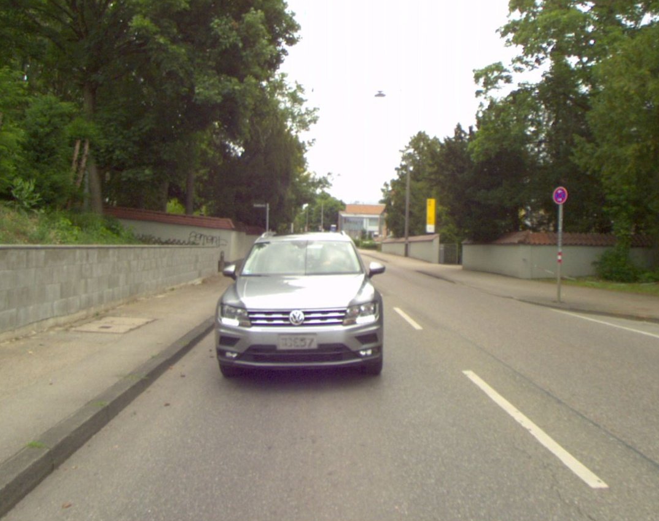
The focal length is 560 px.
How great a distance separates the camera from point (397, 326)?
10.4 m

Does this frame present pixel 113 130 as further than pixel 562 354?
Yes

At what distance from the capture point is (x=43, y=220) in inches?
487

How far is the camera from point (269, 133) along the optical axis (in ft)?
90.1

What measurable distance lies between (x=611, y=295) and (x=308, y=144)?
24948 mm

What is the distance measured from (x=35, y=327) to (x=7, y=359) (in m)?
1.06

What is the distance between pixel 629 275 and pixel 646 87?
34.3 ft

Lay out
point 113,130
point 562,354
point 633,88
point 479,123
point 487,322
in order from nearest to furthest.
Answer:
point 562,354 < point 487,322 < point 633,88 < point 113,130 < point 479,123

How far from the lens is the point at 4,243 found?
333 inches

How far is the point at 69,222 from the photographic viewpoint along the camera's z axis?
1432 centimetres

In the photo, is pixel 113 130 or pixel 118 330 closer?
pixel 118 330

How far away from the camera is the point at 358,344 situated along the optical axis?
5.58 meters

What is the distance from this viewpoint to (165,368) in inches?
270

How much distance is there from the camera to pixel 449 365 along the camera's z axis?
23.5 feet

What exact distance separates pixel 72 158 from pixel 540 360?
41.6ft

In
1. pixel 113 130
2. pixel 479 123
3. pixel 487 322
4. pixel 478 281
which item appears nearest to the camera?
pixel 487 322

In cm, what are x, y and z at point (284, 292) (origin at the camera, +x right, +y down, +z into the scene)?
(-51, 35, 621)

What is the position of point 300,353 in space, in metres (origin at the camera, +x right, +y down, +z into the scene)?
(-0.30, 0.90, 5.44)

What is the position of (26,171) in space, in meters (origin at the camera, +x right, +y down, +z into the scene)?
(-6.99, -2.06, 12.66)

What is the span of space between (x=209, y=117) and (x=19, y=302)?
33.1 feet

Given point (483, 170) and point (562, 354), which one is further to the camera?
point (483, 170)

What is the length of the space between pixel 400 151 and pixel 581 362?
190 feet

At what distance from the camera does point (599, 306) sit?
14568 millimetres
